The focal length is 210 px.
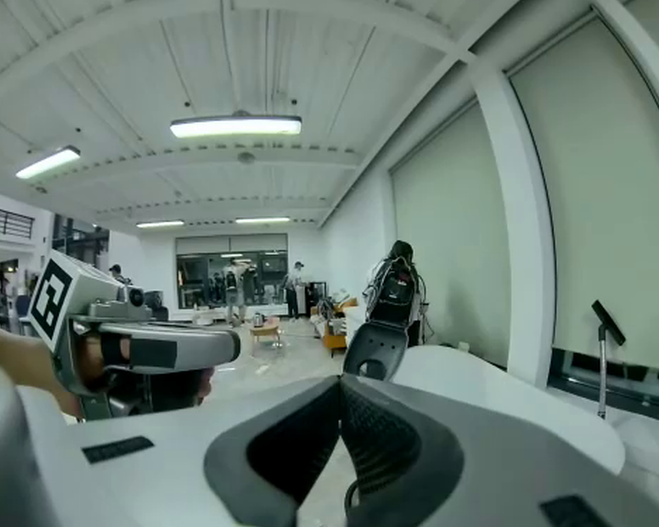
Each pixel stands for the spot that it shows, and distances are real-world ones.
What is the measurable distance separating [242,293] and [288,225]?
194.0 cm

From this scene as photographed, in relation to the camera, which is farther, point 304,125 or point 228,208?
point 228,208

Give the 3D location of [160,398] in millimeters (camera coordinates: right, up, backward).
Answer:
(-147, -114, -136)

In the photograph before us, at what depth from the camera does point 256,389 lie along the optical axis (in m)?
2.064

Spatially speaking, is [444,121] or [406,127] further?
[406,127]

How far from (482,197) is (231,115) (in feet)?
7.080

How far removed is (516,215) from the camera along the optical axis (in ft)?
3.121

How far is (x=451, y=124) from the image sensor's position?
1.553 metres

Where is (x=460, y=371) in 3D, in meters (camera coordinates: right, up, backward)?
(0.844, -0.703, -1.132)

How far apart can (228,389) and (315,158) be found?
119.01 inches

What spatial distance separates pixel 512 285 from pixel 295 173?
330.8 centimetres

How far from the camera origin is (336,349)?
3.184m

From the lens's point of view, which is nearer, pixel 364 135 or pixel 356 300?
pixel 364 135

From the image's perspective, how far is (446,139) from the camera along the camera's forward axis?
1.654 meters

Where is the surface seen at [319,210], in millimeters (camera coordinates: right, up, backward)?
(-222, 1182, -4606)

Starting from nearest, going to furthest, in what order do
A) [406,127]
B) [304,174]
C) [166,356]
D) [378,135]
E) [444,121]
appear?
[166,356] → [444,121] → [406,127] → [378,135] → [304,174]

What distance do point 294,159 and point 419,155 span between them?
1541mm

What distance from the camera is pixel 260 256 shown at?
494.1 cm

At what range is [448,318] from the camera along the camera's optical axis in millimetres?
1734

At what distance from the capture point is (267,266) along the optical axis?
491.9 cm

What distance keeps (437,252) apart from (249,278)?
417.6 centimetres

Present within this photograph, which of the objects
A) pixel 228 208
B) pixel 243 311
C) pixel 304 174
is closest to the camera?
pixel 304 174

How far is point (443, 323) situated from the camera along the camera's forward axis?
1.802m
